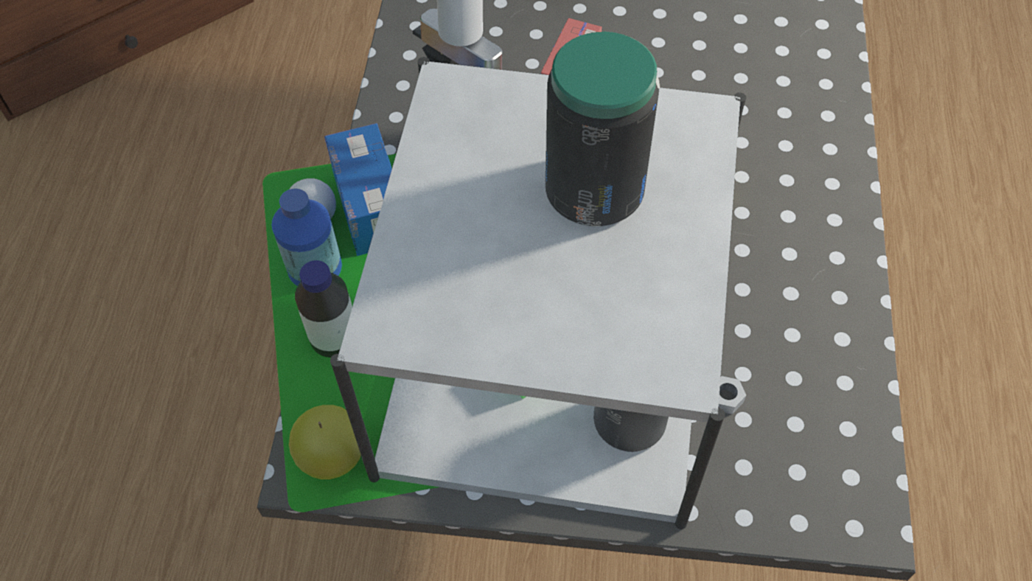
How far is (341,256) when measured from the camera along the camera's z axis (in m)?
1.22

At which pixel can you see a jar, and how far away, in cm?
(599,127), 82.3 cm

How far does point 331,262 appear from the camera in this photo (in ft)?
3.86

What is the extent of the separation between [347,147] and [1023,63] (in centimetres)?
179.6

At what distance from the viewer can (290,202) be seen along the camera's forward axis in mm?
1106

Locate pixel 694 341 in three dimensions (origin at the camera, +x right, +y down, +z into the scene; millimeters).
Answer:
(146, 42, 876)

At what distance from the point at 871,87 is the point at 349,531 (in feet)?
4.79

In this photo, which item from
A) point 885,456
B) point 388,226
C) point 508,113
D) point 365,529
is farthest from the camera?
point 365,529

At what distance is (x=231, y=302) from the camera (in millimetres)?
2074

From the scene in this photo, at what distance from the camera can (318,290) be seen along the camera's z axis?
1059 mm

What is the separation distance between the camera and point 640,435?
1032mm

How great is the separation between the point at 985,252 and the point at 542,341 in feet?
5.04

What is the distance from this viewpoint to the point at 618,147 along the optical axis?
0.84m

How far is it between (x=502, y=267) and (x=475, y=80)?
0.22 meters

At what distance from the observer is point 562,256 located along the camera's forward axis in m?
0.92

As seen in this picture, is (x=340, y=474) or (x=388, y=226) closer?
(x=388, y=226)

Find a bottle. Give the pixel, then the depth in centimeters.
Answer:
(323, 307), 107.2 centimeters

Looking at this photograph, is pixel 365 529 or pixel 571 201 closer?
pixel 571 201

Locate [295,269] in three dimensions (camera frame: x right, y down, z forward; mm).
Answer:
(-239, -23, 1165)
